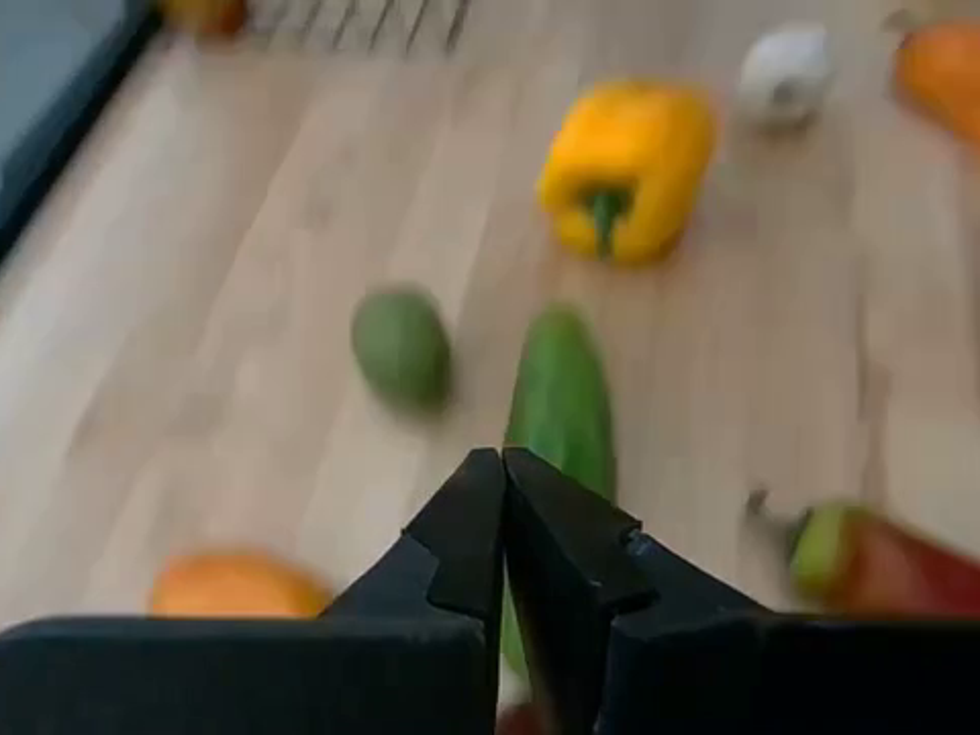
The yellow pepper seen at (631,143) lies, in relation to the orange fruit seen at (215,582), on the right side of it in the image.
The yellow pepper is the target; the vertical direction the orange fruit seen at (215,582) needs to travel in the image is up.
